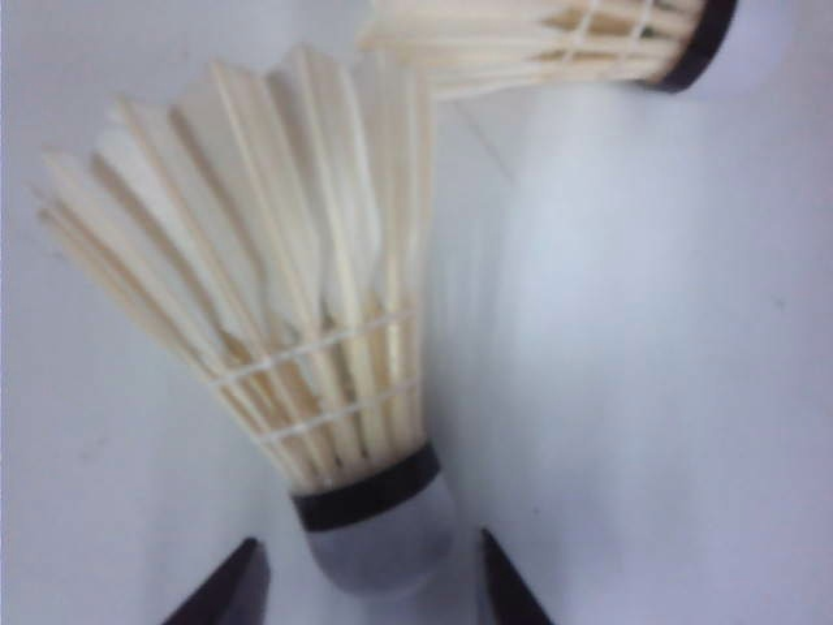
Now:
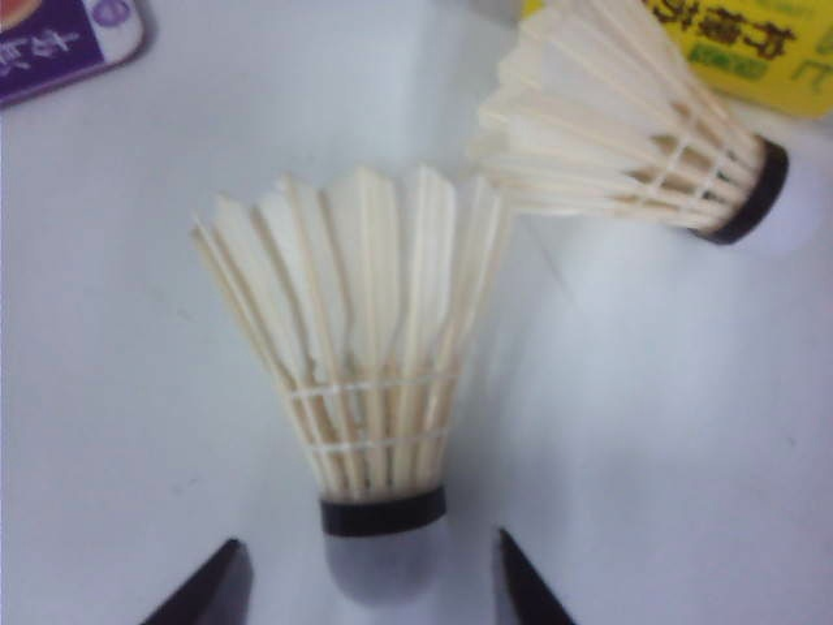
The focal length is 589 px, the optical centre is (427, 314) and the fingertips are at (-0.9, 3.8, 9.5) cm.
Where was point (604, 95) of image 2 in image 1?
out of view
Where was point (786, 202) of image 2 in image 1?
[744, 24]
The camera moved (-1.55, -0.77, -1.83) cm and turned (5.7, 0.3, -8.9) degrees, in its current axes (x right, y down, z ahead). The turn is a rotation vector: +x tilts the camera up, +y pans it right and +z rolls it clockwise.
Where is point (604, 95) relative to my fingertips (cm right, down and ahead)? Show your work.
Same point in image 1: out of view, so can't triangulate
Estimated depth: about 11.2 cm
Right of the camera = (x - centre x) * depth / focal length = (604 - 427) * 11.2 / 589 = 3.4 cm
Down from the camera = (y - centre y) * depth / focal length = (95 - 314) * 11.2 / 589 = -4.2 cm
From the fingertips = (right, down, depth) - fingertips = (3.4, -4.2, 11.2) - (-0.9, 3.8, 9.5) = (4.3, -8.0, 1.7) cm
Between the fingers? no
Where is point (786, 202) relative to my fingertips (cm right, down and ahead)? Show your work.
Same point in image 1: (744, 24)
Lens distortion: small
Corrected for the turn = (744, 24) rotated by (-5.7, -0.3, 8.9) degrees = (763, 143)
Parallax in y = 143 - 202 = -59 px
Pixels from centre = 143 - 314 = -171 px
Depth = (focal length * move down - pixels from centre * move ahead) / parallax = (589 * (-0.77) - (-171) * (-1.83)) / (-59) = (-453.53 - 312.93) / (-59) = -766.46 / (-59) = 13.0 cm
Right of the camera = (x - centre x) * depth / focal length = (786 - 427) * 13.0 / 589 = 7.9 cm
Down from the camera = (y - centre y) * depth / focal length = (202 - 314) * 13.0 / 589 = -2.5 cm
From the fingertips = (right, down, depth) - fingertips = (7.9, -2.5, 13.0) - (-0.9, 3.8, 9.5) = (8.8, -6.3, 3.5) cm
Between the fingers? no
